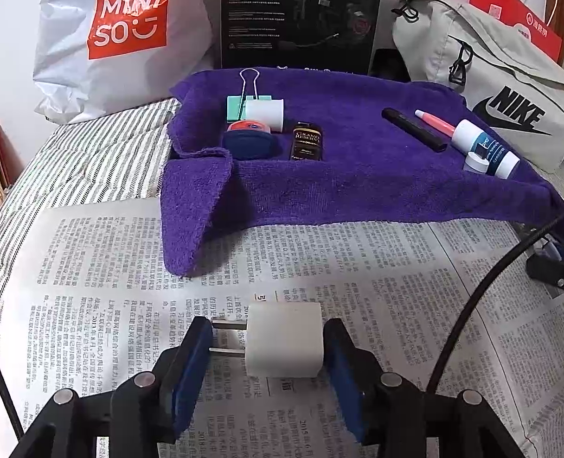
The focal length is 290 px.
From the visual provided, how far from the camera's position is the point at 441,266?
154mm

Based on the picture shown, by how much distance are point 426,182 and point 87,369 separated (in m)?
0.207

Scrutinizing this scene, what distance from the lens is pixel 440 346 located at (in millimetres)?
118

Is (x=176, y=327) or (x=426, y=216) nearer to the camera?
(x=176, y=327)

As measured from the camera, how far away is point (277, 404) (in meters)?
0.097

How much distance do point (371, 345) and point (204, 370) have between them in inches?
2.95

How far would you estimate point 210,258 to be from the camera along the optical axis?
146 millimetres

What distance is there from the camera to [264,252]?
15.1 centimetres

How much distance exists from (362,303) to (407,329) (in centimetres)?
2.7

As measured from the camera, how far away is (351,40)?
1.053ft

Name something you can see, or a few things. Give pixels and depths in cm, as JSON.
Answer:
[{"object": "newspaper", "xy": [388, 275], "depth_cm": 14.7}, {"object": "black stick", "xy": [412, 129], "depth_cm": 26.0}, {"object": "green binder clip", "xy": [242, 105], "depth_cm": 22.4}, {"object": "white tape roll", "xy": [265, 113], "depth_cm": 21.7}, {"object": "white plug adapter", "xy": [284, 340], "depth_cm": 9.5}, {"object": "dark gold-lettered tube", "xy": [307, 143], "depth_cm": 20.7}]

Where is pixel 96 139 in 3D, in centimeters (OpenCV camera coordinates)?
(-18.9, -9.8, 23.9)

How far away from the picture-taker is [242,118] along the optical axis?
9.31 inches

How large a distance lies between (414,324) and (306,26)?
35.8 centimetres

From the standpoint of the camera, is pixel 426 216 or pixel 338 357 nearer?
pixel 338 357

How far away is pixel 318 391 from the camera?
10.2 centimetres

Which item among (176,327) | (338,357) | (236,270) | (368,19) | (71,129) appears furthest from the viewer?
(368,19)

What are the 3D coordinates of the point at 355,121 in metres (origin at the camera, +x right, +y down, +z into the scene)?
(0.076, -0.111, 0.269)
